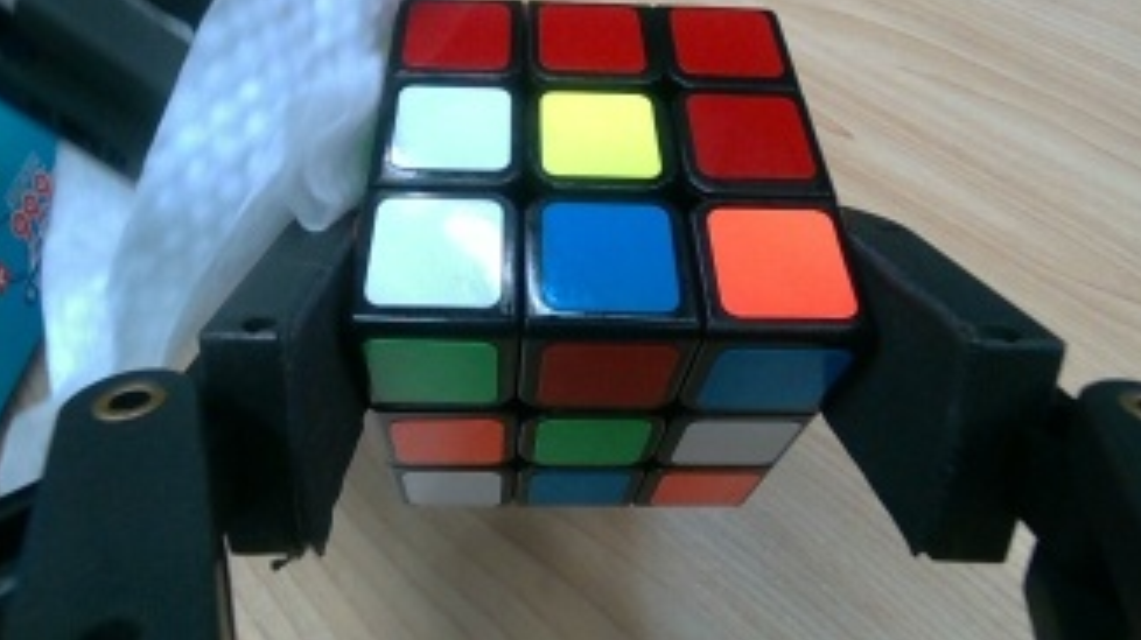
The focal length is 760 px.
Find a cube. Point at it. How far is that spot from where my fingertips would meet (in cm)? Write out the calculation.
Where the fingertips would meet: pixel (572, 282), depth ≈ 11.2 cm
Cube: pixel (610, 239), depth ≈ 7.6 cm
Forward = object depth - fingertip depth = 7.6 - 11.2 = -3.6 cm
Right of the fingertips ≈ 0.1 cm
Down from the fingertips ≈ -0.7 cm
Total distance = √(forward² + right² + down²) = √((-3.6)² + 0.1² + (-0.7)²) = 3.7 cm
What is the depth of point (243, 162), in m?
0.09
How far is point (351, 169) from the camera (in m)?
0.09
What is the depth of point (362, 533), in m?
0.17
